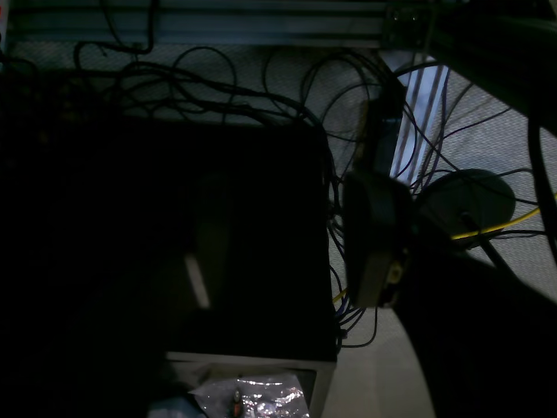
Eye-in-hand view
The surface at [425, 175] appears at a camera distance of 0.62 meters.
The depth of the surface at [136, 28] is 0.50 meters.
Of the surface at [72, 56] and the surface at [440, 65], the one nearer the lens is the surface at [440, 65].
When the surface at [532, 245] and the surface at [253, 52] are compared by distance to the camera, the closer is the surface at [253, 52].
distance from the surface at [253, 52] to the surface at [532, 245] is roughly 0.77 meters
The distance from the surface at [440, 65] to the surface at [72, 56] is 0.64 meters.
